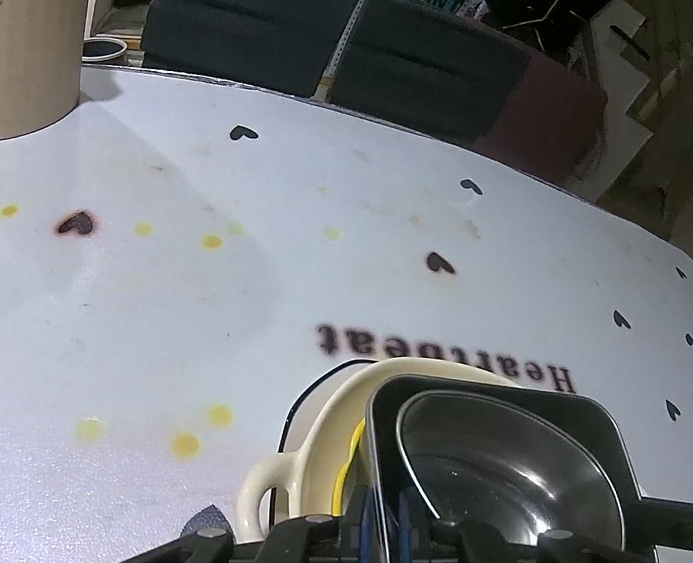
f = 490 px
The range from the camera to the spot at column 168, row 260 is 31.2 centimetres.
The distance between the lens and the spot at column 256, row 262 is 33.7 centimetres.
The spot at column 409, row 277 appears at a camera distance of 38.2 centimetres.
The Euclidean distance from the spot at column 256, row 262 to the spot at column 648, row 260 measures 57.1 centimetres.
The camera sees the spot at column 121, row 428 at a depth of 22.4 centimetres.
From the viewpoint of this photo, the spot at column 356, row 319 is 33.0 centimetres away.
From the lens, the spot at column 630, row 204 is about 259.6 centimetres away.
The spot at column 168, row 260 lies at a distance from the spot at column 121, row 428 of about 12.3 centimetres.
